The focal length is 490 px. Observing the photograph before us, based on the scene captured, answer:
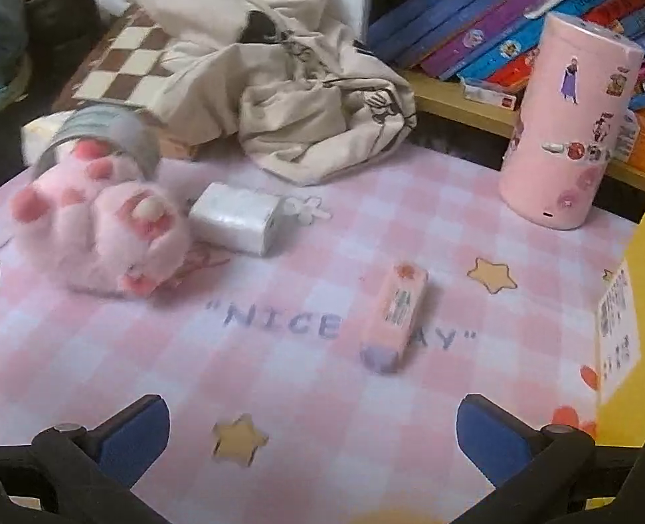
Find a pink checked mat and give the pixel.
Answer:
[326, 384]

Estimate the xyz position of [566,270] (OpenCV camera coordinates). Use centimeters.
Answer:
(18.1, 0.5, 33.7)

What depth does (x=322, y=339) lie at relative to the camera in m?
0.27

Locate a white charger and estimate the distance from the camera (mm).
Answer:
[238, 219], 303 mm

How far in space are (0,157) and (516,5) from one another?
0.50 meters

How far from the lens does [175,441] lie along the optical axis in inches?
8.34

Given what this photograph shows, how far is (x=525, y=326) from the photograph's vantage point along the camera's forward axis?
11.37 inches

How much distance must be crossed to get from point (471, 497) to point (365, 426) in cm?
6.2

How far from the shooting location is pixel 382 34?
1.613 ft

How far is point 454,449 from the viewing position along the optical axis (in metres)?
0.22

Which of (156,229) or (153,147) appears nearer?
(156,229)

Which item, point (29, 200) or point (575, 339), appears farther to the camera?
point (575, 339)

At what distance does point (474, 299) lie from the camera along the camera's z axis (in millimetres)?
304

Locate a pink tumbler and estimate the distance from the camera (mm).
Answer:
(568, 120), 321 mm

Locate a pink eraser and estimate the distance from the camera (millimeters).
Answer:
(396, 316), 264 millimeters

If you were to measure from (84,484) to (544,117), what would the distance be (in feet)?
1.20

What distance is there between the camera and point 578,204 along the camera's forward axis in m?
0.36

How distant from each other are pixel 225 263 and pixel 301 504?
0.529ft

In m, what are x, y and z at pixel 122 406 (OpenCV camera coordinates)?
(-0.098, 0.070, 0.222)

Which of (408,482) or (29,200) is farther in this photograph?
(29,200)

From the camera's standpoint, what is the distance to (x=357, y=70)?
0.40 metres
